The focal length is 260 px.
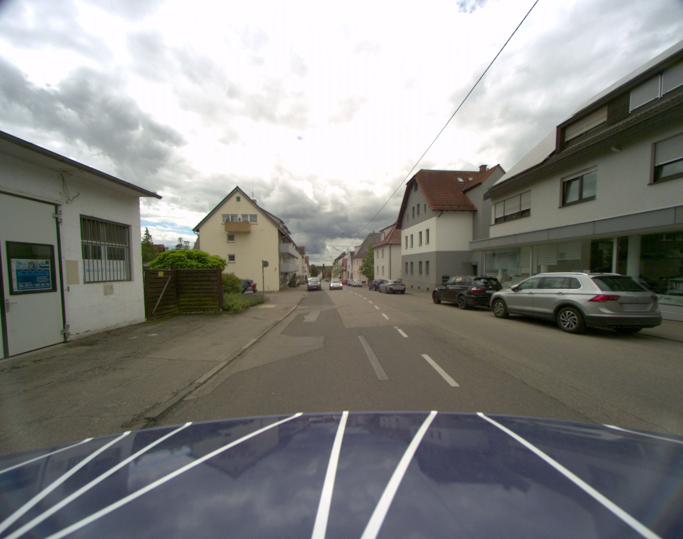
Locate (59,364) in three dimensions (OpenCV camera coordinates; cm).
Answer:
(-576, 195, 540)

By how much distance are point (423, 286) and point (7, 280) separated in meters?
27.3

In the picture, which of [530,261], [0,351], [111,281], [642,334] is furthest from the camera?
[530,261]

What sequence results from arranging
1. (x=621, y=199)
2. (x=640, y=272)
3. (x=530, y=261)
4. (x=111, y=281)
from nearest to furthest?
(x=111, y=281) → (x=621, y=199) → (x=640, y=272) → (x=530, y=261)

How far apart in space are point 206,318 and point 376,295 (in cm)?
1516

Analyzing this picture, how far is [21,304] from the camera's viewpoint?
5.45 metres

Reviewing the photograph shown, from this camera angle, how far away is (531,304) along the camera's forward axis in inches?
312

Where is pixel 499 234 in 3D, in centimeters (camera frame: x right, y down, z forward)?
(1040, -225, 1705)

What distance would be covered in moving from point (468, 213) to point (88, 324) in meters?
26.8

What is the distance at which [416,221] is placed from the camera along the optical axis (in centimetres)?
2963

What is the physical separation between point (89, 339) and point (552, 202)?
62.2 ft

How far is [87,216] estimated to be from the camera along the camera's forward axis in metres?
7.11

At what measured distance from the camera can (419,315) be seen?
10827 millimetres

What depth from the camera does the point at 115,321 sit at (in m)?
7.83

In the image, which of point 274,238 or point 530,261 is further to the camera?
point 274,238

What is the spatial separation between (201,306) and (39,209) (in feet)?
19.8

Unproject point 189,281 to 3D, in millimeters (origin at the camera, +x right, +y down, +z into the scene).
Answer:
(-6321, 551, 11073)

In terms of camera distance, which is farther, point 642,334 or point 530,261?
point 530,261

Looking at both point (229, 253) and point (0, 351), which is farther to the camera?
point (229, 253)

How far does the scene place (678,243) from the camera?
42.9 ft

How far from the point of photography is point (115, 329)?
779 cm

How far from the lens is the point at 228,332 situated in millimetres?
8227

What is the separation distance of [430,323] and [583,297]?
13.4 feet
